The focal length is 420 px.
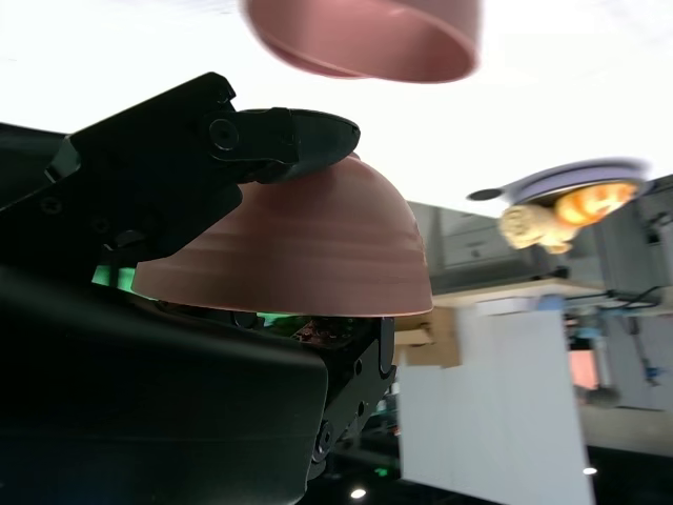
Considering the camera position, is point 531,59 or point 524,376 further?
point 524,376

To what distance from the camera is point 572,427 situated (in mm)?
1739

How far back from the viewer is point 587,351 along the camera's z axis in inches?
86.33

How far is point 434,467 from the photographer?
2.206 metres

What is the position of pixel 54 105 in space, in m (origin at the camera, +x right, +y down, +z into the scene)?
(-0.258, -0.135, 0.370)

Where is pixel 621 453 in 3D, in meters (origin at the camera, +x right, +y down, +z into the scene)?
(2.418, 1.699, 3.506)

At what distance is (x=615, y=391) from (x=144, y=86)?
7.957ft

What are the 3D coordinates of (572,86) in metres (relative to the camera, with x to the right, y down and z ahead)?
(0.223, -0.161, 0.392)

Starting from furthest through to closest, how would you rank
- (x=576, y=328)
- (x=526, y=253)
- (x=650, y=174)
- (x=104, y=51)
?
(x=576, y=328) > (x=526, y=253) > (x=650, y=174) > (x=104, y=51)

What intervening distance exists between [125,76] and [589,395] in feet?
7.930

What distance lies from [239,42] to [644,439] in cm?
437.0

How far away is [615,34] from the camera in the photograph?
12.85 inches

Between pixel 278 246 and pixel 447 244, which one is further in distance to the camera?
pixel 447 244

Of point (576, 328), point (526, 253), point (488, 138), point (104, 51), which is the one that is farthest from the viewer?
point (576, 328)

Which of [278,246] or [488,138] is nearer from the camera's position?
[278,246]

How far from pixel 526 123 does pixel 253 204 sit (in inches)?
16.87

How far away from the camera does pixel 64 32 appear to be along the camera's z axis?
11.35 inches

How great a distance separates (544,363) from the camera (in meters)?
1.860

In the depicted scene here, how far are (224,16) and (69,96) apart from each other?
17.3cm

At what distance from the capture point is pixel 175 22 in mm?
291

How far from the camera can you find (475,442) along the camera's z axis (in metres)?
2.047

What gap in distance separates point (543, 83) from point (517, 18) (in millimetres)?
100

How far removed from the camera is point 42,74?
1.076ft
